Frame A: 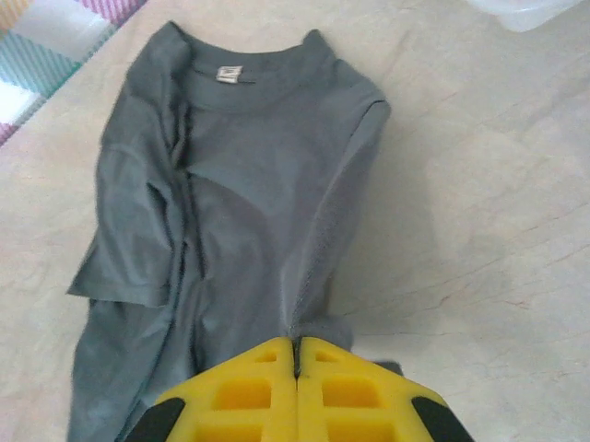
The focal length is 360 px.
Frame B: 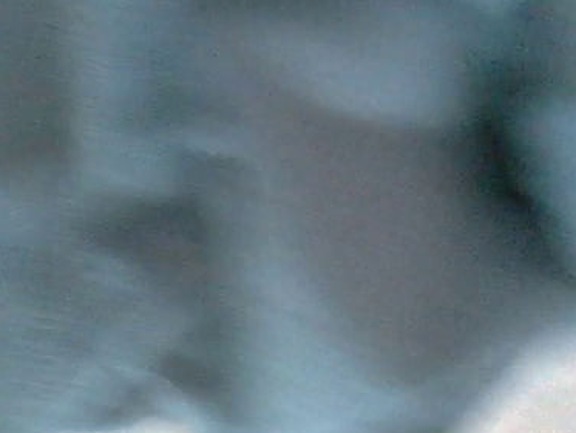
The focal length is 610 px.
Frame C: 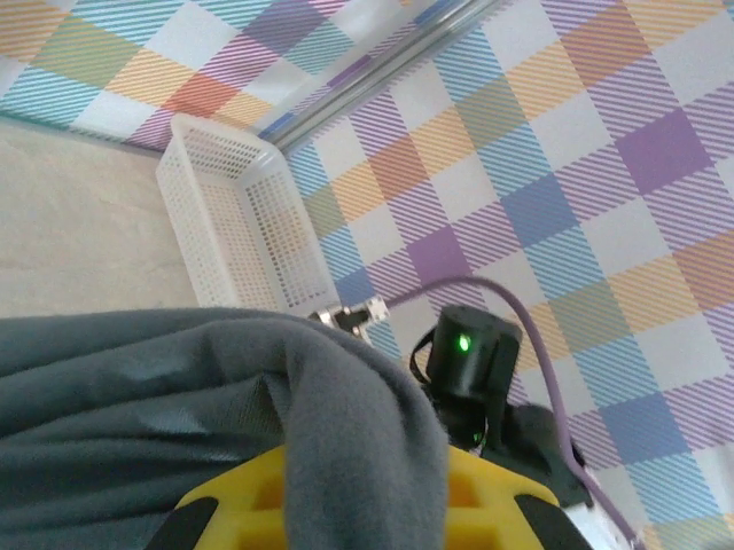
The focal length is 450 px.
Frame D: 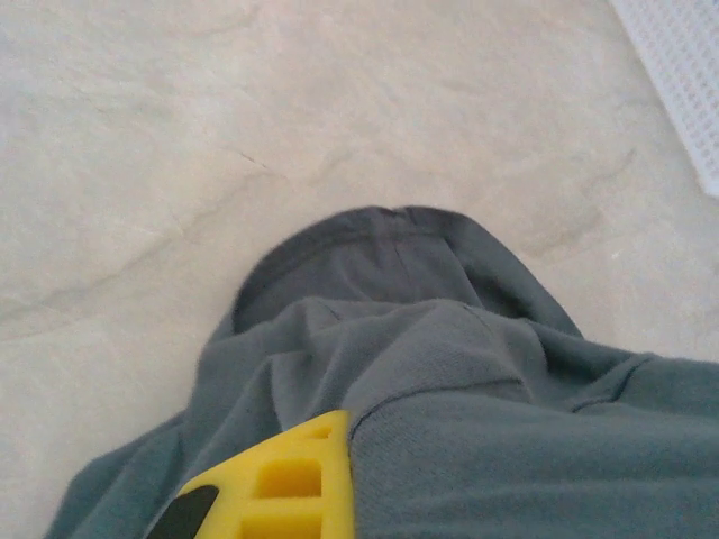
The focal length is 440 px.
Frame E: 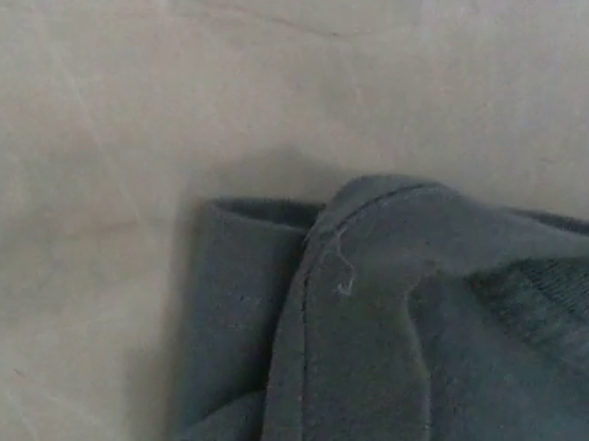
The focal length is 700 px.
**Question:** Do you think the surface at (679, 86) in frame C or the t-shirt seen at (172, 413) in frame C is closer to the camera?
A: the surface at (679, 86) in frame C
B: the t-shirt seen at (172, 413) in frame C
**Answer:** B

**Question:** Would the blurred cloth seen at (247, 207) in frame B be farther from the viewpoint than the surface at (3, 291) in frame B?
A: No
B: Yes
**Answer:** B

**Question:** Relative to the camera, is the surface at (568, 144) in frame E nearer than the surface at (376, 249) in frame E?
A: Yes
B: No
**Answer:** B

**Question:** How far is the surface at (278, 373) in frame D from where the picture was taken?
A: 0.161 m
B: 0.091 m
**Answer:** A

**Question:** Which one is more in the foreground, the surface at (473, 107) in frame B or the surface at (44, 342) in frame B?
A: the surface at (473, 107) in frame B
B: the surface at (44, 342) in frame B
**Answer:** B

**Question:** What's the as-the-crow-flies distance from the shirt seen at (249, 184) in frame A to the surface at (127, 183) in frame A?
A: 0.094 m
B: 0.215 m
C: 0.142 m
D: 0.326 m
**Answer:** C

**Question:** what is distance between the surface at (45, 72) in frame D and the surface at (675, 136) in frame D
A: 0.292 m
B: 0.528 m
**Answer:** B

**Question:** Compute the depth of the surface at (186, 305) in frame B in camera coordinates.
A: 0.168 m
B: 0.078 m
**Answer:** A

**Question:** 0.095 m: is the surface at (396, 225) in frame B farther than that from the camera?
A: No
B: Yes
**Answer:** B

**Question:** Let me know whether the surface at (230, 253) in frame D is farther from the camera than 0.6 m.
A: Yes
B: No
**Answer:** B

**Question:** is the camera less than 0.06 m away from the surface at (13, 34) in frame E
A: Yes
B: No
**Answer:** B

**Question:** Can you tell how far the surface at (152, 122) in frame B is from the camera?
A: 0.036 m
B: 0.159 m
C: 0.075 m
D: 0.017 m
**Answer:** B

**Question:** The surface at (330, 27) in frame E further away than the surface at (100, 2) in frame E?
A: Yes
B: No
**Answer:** A

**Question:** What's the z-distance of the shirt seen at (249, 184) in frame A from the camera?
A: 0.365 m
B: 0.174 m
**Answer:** A

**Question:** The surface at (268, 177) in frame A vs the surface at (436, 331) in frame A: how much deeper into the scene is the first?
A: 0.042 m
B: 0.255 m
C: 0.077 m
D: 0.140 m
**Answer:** C

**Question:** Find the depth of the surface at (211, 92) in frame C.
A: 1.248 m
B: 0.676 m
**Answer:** B

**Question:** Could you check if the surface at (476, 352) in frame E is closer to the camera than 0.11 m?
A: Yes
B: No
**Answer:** B

